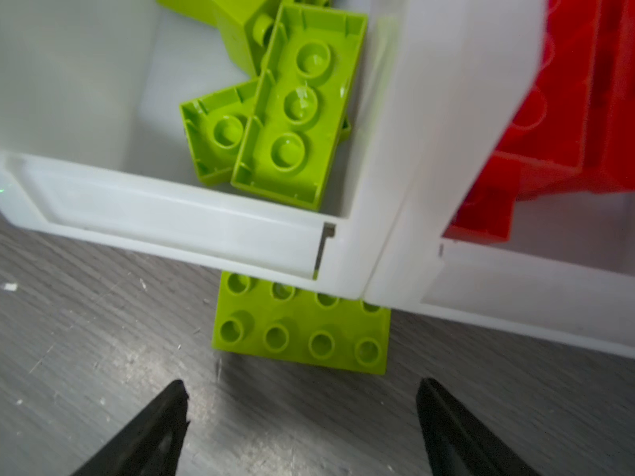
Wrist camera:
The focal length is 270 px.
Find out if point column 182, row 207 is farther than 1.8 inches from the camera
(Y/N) Y
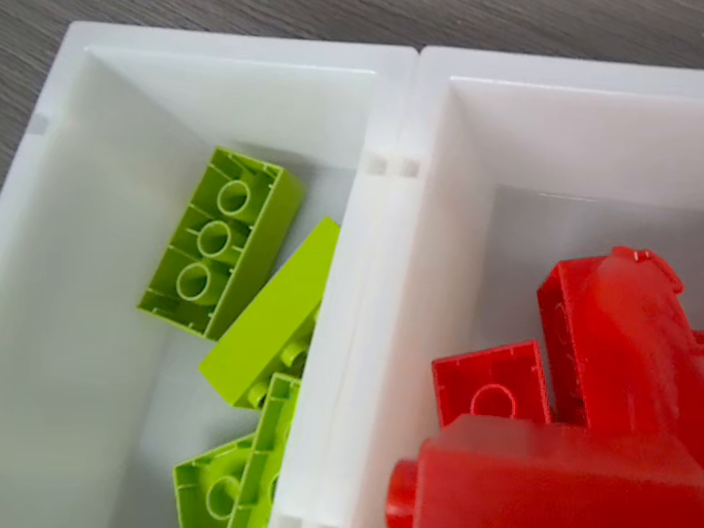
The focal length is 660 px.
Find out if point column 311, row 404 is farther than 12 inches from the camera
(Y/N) N
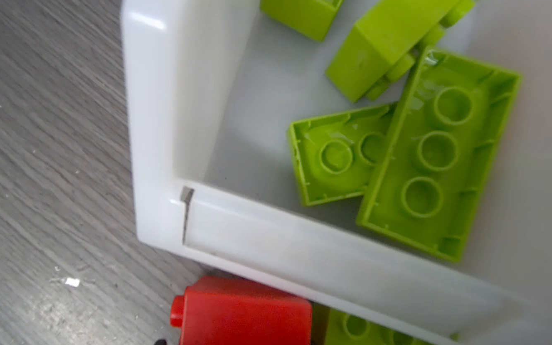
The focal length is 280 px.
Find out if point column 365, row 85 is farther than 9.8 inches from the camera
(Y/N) N
